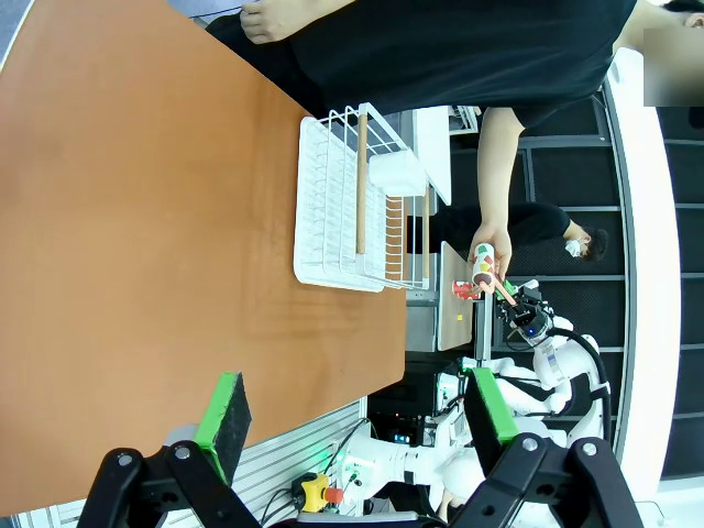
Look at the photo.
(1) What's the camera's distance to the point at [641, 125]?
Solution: Around 111.4 inches
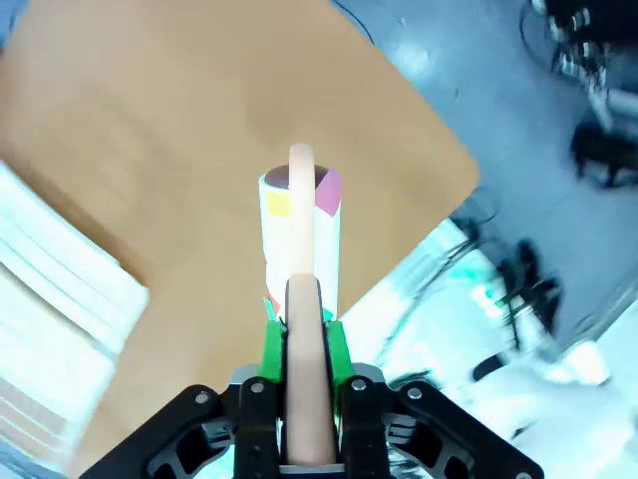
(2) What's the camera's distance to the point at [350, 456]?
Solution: Around 3.1 inches
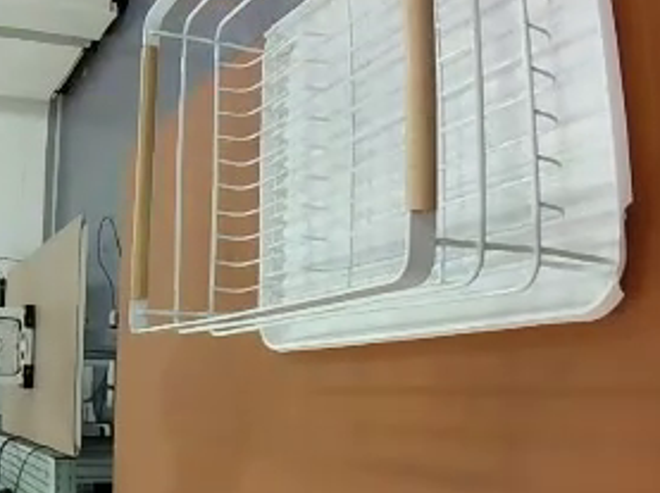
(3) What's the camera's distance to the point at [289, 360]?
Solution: Around 30.3 inches
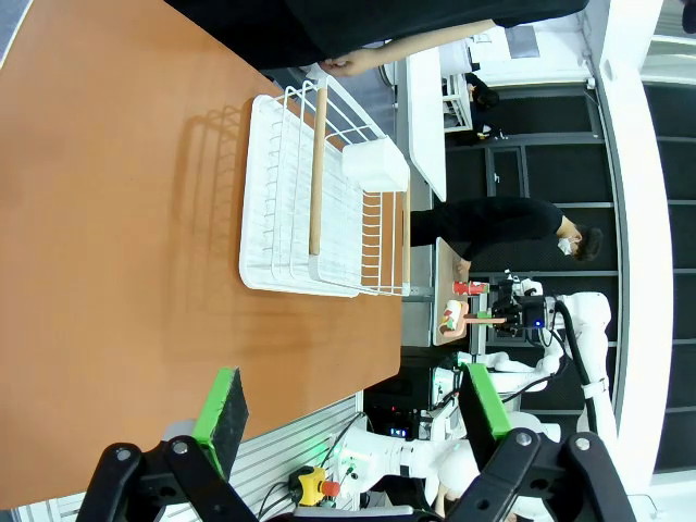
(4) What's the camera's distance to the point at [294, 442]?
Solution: Around 31.9 inches
